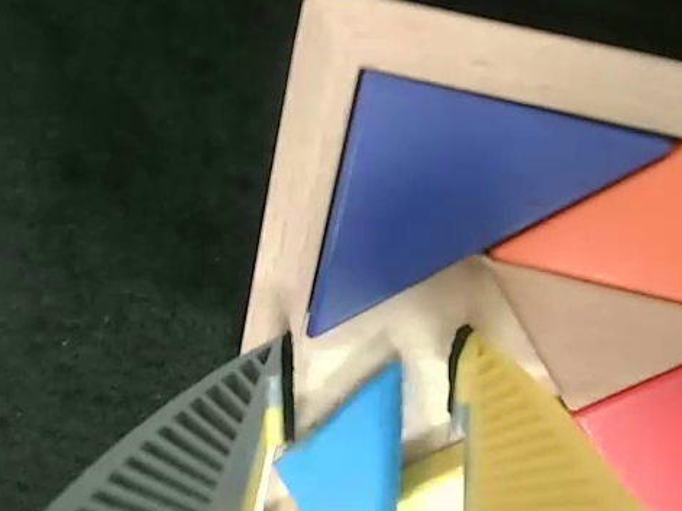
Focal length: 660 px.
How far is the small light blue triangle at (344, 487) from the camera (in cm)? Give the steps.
Actual span ~ 2.2 cm
Edge pixels: (285, 487), (398, 487)
Span in the image = 398 - 285 = 113 px
Depth = focal length * actual span / span in the image = 660 * 2.2 / 113 = 12.8 cm
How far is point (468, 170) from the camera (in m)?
0.108
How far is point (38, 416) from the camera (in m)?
0.144
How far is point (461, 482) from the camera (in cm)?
13.2
